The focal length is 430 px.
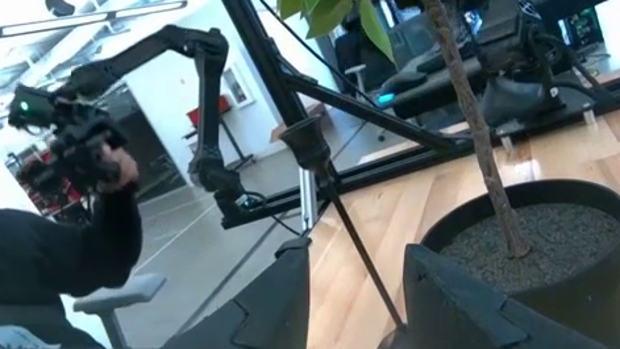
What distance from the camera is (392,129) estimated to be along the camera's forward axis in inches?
27.71

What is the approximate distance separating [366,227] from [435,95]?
1.557 ft

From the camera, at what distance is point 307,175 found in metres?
0.736

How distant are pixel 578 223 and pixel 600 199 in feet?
0.062

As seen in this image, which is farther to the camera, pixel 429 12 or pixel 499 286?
pixel 499 286

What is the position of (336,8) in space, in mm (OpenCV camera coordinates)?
(14, -86, 224)

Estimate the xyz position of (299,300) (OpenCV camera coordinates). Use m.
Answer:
(-0.002, 0.023, 0.077)

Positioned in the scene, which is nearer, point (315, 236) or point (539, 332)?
point (539, 332)

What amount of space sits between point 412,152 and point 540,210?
44.7 cm

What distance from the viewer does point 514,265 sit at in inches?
9.71

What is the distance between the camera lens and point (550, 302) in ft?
0.651

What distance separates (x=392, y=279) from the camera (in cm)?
45.1

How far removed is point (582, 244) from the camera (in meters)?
0.234

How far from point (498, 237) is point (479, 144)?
0.078 m

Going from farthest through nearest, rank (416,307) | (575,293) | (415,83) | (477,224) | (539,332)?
(415,83) → (477,224) → (575,293) → (416,307) → (539,332)

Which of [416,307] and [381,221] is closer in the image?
[416,307]

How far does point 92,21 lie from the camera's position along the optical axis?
3672 mm

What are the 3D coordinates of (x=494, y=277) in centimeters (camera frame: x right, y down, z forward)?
(10.9, 6.0, 24.6)

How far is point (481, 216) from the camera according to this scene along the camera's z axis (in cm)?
30.4

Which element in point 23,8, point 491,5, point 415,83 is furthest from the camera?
point 23,8

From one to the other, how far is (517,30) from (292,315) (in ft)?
1.951

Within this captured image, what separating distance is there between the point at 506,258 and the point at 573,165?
0.301 meters

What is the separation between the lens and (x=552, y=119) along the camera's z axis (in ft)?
1.964
